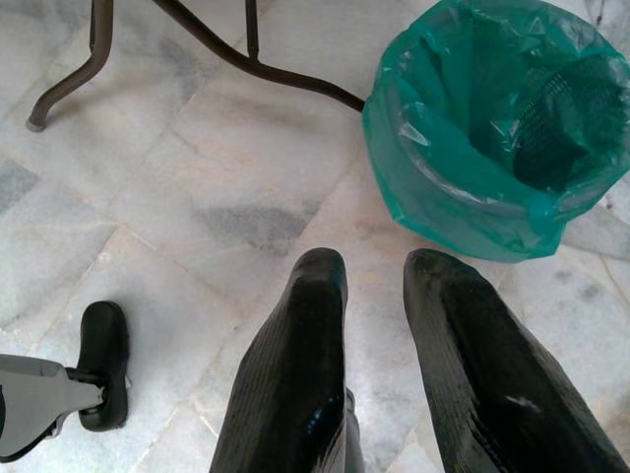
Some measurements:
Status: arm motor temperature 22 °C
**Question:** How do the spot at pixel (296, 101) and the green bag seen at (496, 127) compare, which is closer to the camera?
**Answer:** the green bag seen at (496, 127)

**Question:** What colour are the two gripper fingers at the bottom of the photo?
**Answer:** Black

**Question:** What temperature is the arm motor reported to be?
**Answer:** 22 °C

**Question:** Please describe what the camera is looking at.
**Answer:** The camera looks down at a pale, marble-like tiled floor, with two dark gripper fingers reaching in from the bottom. A bin lined with a translucent green plastic bag stands at the upper right, and brown metal furniture legs are at the upper left. At the lower left there is a grey part with a black foot or wheel-like end.

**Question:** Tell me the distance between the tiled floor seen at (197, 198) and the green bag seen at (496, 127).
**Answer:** 48.9 cm

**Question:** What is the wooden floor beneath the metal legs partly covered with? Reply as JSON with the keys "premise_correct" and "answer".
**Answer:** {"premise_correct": false, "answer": "The floor isn't wooden; it looks like marble or stone tile."}

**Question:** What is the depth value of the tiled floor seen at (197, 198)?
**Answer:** 68.5 cm

